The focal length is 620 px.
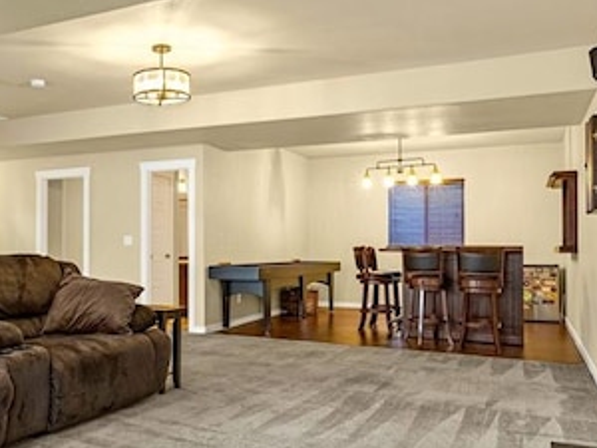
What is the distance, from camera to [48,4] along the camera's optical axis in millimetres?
2984

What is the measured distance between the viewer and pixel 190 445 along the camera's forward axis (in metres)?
3.09

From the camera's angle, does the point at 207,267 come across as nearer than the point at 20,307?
No

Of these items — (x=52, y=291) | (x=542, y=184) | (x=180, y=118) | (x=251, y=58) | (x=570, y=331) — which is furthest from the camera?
(x=542, y=184)

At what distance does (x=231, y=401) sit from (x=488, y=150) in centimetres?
725

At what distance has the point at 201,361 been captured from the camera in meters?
5.45

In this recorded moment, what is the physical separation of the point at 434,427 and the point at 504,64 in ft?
10.2

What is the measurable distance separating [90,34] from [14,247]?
5.02m

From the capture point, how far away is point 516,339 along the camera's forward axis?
7054 mm

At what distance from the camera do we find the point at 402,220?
10.6 meters

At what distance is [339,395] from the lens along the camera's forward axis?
4380 millimetres

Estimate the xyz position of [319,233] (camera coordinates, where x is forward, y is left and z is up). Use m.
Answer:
(11.00, -0.29, -0.19)

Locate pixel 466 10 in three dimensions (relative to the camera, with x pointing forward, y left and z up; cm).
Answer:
(436, -102, 135)

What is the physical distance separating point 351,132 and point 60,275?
3.86 m

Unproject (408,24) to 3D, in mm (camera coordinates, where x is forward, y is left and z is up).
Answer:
(4543, -700, 1336)

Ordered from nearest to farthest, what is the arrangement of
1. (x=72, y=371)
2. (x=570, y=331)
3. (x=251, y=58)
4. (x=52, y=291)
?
(x=72, y=371) → (x=52, y=291) → (x=251, y=58) → (x=570, y=331)

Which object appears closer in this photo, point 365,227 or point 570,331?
point 570,331

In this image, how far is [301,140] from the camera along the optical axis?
729 centimetres

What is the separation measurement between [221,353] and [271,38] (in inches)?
116

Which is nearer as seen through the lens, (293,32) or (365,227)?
(293,32)

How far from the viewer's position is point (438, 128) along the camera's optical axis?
23.1 feet

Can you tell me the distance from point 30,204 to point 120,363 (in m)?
5.52

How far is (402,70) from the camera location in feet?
18.7
